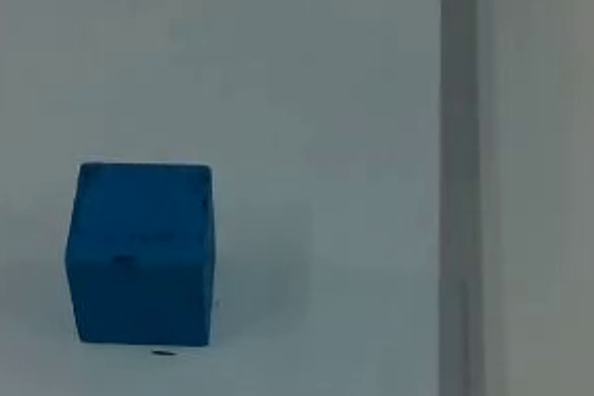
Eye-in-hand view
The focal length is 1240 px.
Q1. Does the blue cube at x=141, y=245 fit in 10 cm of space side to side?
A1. yes

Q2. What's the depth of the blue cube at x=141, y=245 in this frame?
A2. 428 mm

